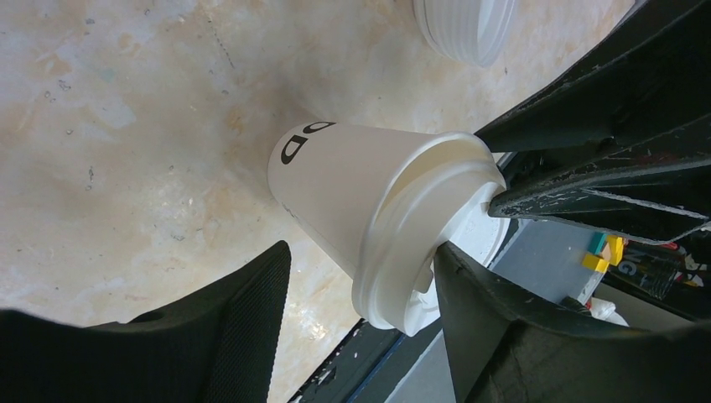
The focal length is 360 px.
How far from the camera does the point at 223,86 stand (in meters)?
0.189

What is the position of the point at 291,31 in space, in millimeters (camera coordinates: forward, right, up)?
(202, -39, 95)

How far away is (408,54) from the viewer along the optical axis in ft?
0.856

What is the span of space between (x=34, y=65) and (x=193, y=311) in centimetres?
13.7

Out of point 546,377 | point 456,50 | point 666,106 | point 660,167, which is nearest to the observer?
point 546,377

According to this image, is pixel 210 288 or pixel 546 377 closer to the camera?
pixel 546 377

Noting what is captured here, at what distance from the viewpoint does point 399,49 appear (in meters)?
0.254

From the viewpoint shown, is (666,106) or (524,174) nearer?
(666,106)

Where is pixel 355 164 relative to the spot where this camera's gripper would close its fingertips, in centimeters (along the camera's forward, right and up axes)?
(0.1, -0.2, 3.4)

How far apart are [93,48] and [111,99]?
21mm

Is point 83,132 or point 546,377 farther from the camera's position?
point 83,132

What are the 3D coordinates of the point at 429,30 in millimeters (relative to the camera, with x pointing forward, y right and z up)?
(246, 47, 116)

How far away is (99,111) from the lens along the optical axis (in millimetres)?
159

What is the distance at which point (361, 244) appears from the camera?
0.438 feet

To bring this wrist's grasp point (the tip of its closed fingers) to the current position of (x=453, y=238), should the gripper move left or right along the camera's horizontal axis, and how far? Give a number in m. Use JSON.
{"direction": "right", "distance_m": 0.035}

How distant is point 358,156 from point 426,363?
1.137 feet

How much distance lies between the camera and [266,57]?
19.8 centimetres

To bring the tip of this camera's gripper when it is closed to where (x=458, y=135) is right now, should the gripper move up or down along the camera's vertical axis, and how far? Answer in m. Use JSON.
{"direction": "up", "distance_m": 0.046}

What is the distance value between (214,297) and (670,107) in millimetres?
189

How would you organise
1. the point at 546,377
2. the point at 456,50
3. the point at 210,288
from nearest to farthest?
the point at 546,377 < the point at 210,288 < the point at 456,50

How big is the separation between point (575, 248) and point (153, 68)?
0.680m

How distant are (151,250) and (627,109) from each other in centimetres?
24.4

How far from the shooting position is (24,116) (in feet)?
0.475

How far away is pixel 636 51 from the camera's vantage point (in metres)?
0.135

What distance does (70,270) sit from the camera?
17.2 cm

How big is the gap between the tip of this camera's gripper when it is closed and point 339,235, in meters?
0.011

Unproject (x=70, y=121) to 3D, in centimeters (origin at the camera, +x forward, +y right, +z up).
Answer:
(15.4, -12.5, 3.5)
